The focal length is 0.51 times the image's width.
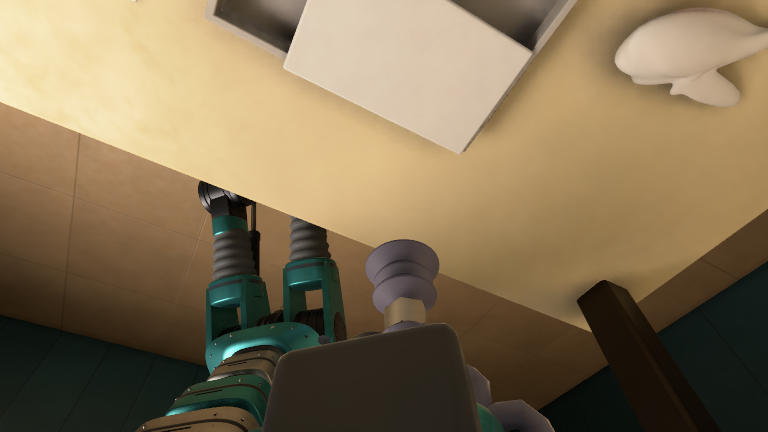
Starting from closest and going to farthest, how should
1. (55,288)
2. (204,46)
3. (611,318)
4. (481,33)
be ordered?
(481,33)
(204,46)
(611,318)
(55,288)

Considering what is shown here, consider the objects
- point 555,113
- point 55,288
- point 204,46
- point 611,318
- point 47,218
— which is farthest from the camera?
point 55,288

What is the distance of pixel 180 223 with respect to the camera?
1.570m

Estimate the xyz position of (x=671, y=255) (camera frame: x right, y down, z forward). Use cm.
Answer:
(41.9, 5.8, 58.1)

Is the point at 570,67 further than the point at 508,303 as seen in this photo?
No

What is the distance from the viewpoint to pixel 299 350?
6.8cm

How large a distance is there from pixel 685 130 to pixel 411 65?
1.105ft

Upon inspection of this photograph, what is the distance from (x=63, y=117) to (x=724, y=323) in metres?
2.432

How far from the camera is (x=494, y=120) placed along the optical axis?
0.447 metres

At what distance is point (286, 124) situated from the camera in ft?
1.459

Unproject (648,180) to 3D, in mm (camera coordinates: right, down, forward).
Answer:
(332, -45, 500)

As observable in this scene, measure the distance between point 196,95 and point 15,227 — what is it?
5.586 feet

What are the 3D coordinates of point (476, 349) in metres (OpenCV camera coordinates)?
(0.494, 0.714, 2.129)

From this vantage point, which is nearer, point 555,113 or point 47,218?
point 555,113

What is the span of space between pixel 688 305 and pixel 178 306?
8.036 feet

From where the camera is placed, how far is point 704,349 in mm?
1853

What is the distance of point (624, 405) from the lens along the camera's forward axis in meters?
2.081

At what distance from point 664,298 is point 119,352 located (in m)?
2.697

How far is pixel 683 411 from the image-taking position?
0.451 metres

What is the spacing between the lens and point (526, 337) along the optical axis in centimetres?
207.3

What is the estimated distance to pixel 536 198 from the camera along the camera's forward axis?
0.514m

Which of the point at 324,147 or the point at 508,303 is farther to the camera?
the point at 508,303

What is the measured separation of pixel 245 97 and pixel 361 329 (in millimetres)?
1727
